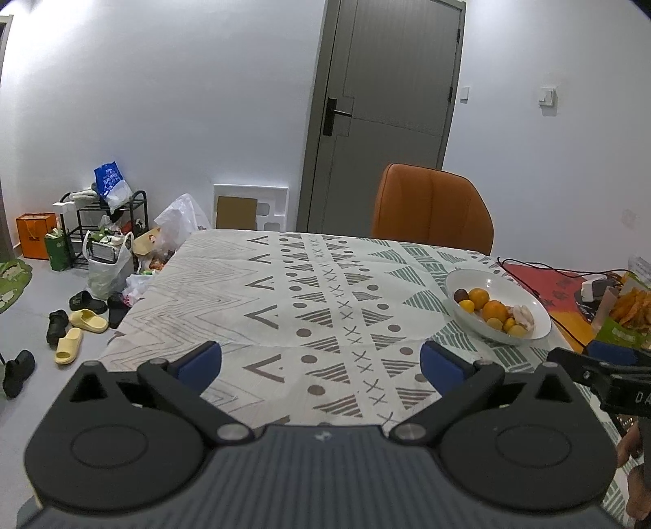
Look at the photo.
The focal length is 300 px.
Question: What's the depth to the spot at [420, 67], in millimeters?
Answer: It's about 1483 mm away.

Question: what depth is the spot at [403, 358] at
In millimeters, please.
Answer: Roughly 349 mm from the viewpoint.

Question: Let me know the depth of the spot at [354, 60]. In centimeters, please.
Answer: Close to 144.3 cm.

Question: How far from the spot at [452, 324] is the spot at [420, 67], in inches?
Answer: approx 69.2 in

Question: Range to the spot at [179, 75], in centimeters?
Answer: Close to 134.8 cm.

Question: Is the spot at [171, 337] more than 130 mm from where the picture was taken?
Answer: yes

